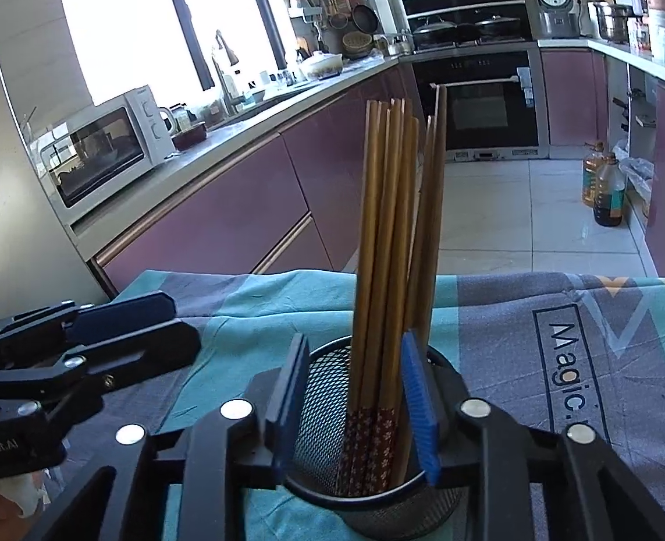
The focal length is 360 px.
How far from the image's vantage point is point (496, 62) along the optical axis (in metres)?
1.627

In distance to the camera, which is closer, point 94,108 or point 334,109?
point 94,108

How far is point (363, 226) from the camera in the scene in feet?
0.484

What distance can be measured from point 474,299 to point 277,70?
2176mm

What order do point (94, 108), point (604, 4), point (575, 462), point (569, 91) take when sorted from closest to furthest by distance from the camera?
point (575, 462)
point (94, 108)
point (604, 4)
point (569, 91)

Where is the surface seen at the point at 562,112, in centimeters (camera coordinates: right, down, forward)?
(133.9, -91.5, 161.9)

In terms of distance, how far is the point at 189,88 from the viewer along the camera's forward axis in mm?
1442

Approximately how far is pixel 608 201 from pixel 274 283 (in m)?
1.539

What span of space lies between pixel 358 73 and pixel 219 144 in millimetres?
942

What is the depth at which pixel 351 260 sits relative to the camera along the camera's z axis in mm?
1516

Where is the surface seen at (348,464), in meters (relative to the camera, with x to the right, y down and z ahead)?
(0.006, 0.094, 0.155)

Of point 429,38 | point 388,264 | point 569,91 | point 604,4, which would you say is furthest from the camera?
point 429,38

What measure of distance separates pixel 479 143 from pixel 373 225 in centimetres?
222.5

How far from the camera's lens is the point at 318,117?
4.108ft

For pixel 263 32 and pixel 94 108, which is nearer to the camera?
pixel 94 108

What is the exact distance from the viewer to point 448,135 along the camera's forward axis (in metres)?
2.078

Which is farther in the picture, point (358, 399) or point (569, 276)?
point (569, 276)

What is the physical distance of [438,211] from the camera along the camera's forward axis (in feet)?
0.460

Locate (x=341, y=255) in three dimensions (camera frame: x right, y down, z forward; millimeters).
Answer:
(38, -61, 1447)

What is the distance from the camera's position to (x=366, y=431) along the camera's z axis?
0.494 ft

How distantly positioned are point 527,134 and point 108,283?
2199 mm

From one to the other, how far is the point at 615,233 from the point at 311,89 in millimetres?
1463

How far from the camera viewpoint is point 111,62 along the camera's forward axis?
3.469 ft
